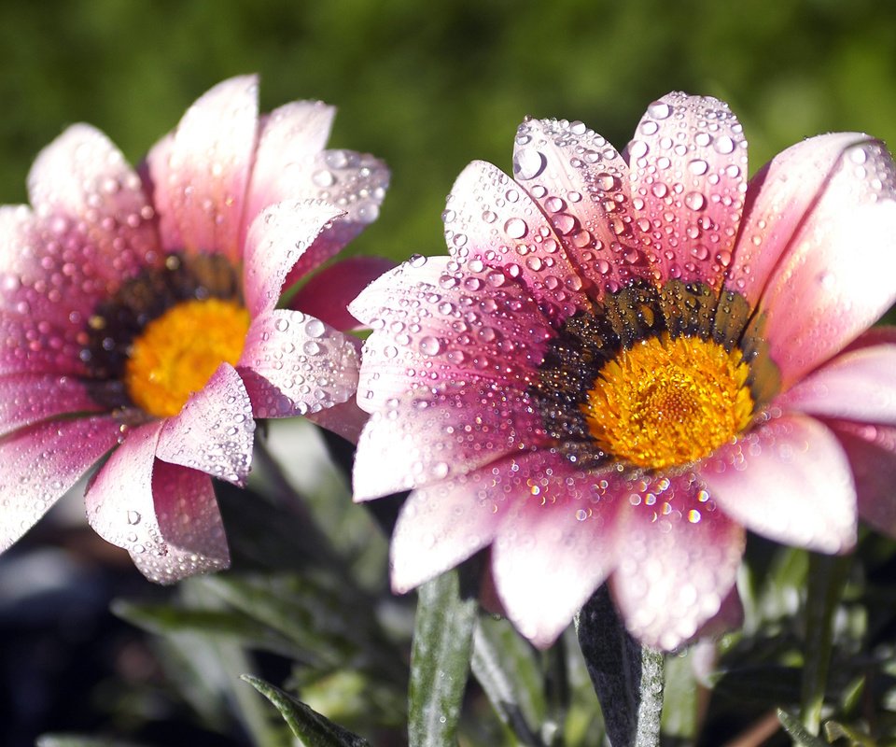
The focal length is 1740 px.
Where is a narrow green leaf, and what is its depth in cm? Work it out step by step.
Pixel: (203, 624)
Edge pixels: (111, 607), (300, 652)
Size in pixels = √((300 − 111)² + (652 − 607)²) = 194 px
Actual size ≈ 2.9 cm
Distance from the camera = focal length × actual size / size in pixels = 1740 × 2.9 / 194 = 26.0 cm
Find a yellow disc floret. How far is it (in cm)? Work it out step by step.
Pixel: (668, 401)
Edge pixels: (588, 421), (745, 382)
Size in pixels = √((745 − 588)² + (421 − 382)²) = 162 px
Actual size ≈ 2.0 cm
Distance from the camera = focal length × actual size / size in pixels = 1740 × 2.0 / 162 = 21.5 cm
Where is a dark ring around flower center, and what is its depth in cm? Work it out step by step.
Pixel: (624, 334)
Edge pixels: (529, 394), (751, 310)
Size in pixels = √((751 − 529)² + (394 − 310)²) = 237 px
Actual size ≈ 2.8 cm
Distance from the camera = focal length × actual size / size in pixels = 1740 × 2.8 / 237 = 20.6 cm
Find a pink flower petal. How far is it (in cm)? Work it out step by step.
Pixel: (444, 331)
Edge pixels: (368, 339), (551, 328)
Size in pixels = √((551 − 368)² + (339 − 328)²) = 183 px
Actual size ≈ 2.0 cm
Distance from the camera = focal length × actual size / size in pixels = 1740 × 2.0 / 183 = 19.0 cm
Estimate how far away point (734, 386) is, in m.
0.209
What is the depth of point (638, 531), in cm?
17.7
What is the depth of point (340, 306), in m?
0.209
